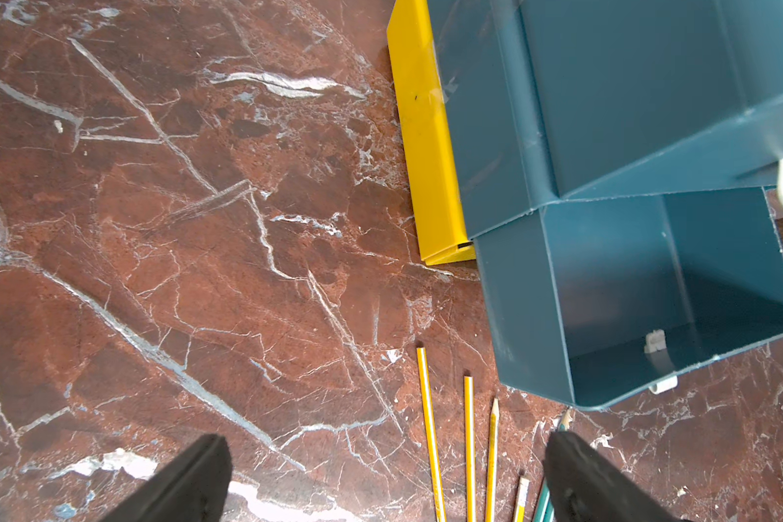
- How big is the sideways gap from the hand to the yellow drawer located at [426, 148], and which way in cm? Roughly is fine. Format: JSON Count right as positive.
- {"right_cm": 3}
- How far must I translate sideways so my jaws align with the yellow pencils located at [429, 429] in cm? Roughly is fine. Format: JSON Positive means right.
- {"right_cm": 3}
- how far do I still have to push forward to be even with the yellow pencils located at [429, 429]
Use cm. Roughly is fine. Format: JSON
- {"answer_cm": 12}
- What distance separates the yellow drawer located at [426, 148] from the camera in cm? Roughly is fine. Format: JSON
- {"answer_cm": 24}
